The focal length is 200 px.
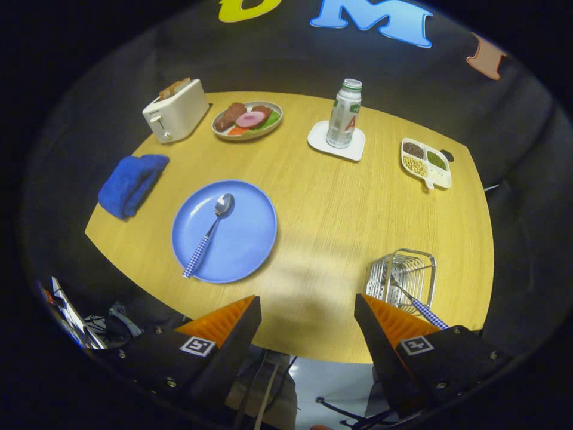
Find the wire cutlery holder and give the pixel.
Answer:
[402, 276]

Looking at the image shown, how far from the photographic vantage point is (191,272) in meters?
0.280

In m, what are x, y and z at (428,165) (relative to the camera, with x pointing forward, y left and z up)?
(0.385, -0.351, 0.150)

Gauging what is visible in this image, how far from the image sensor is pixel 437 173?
1.211ft

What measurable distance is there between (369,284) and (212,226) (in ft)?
0.957

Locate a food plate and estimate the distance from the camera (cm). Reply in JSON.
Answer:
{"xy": [247, 119], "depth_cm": 46.9}

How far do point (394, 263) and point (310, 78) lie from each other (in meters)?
0.669

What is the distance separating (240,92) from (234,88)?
43 millimetres

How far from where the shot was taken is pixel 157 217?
36.8 cm

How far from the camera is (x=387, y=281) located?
20.5 cm

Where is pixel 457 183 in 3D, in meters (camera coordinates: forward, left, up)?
(0.375, -0.459, 0.109)

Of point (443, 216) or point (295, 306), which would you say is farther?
point (443, 216)

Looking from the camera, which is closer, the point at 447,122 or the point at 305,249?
the point at 305,249

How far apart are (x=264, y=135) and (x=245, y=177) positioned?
0.528ft

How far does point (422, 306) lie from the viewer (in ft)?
0.563

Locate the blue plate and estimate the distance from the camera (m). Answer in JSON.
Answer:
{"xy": [226, 232], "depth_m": 0.339}

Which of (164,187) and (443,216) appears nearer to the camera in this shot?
(443,216)

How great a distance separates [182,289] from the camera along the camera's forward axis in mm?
293

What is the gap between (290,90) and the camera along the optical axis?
1.887 ft

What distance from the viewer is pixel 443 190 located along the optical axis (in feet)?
1.201

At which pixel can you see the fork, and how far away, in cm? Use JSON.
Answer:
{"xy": [417, 305], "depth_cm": 17.8}
